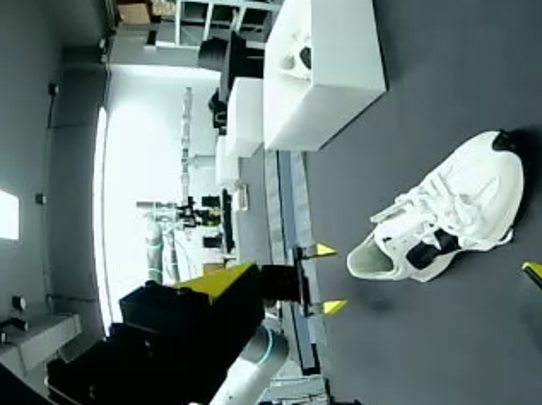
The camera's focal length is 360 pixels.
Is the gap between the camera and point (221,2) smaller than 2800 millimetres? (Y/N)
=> N
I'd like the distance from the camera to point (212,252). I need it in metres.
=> 4.537 metres
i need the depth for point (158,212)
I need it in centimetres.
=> 175.5 centimetres
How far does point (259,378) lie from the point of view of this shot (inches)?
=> 28.6 inches
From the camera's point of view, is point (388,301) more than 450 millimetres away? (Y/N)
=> Y
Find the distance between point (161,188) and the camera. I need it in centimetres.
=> 469.0 centimetres
